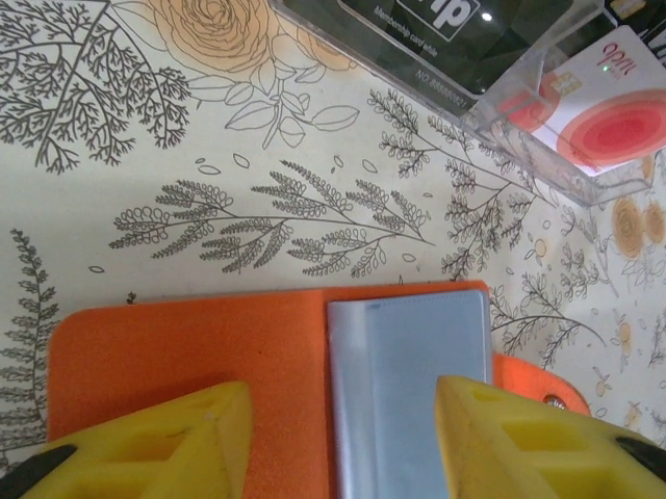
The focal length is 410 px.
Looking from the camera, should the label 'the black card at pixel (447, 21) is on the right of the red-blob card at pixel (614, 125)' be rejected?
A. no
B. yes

B. yes

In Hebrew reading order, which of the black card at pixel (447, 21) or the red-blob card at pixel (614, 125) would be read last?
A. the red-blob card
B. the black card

B. the black card

